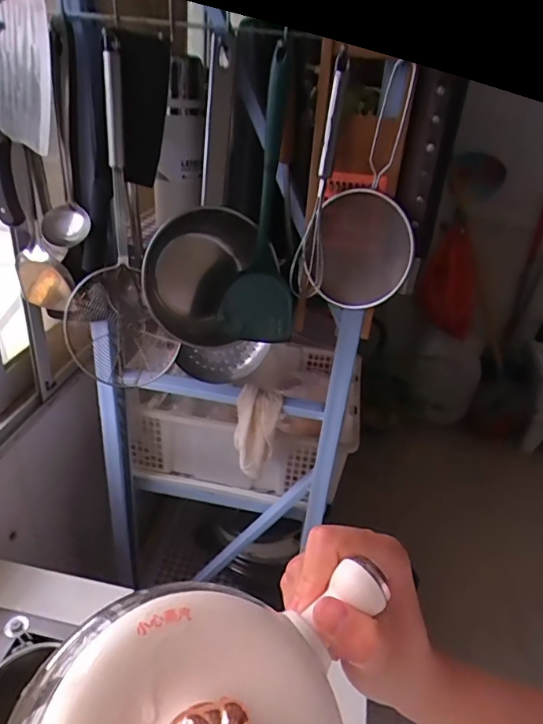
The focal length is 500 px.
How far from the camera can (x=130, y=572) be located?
995mm

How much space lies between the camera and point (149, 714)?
165mm

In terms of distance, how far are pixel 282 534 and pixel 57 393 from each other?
55.4 centimetres

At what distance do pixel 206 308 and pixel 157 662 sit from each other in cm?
67.4

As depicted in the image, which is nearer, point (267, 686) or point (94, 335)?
point (267, 686)

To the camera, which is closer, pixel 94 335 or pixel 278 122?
pixel 278 122

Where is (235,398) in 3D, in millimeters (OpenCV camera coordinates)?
(-58, 59, 804)

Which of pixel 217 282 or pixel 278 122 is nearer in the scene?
pixel 278 122

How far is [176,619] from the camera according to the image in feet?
0.606

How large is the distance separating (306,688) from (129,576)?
0.917 metres

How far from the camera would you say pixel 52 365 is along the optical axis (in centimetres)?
86.3

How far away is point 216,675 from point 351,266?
510 millimetres

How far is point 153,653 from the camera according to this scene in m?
0.175

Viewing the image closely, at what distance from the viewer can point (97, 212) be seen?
65.7cm

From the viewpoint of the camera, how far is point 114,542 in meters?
0.996

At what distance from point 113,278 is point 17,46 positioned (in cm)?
27.7

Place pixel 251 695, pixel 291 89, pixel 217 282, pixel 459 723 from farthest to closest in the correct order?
pixel 217 282, pixel 291 89, pixel 459 723, pixel 251 695

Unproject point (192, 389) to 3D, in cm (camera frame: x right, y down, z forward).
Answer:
(-12.5, 4.3, 79.2)

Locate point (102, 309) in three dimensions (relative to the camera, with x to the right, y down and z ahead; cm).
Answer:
(-24.5, -7.6, 72.5)

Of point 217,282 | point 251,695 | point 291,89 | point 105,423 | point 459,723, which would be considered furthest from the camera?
point 105,423

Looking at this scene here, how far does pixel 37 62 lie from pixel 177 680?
0.632 metres

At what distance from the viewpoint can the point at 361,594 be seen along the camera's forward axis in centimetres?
22.8

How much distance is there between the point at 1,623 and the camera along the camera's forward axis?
2.319 ft
